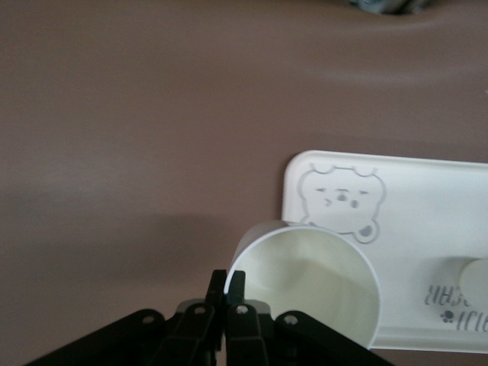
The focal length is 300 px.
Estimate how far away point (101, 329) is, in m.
0.10
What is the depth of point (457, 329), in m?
0.35
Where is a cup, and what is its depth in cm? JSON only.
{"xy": [300, 267], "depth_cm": 21.2}
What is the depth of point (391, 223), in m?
0.34
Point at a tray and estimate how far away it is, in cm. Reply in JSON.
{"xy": [414, 213], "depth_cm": 34.6}
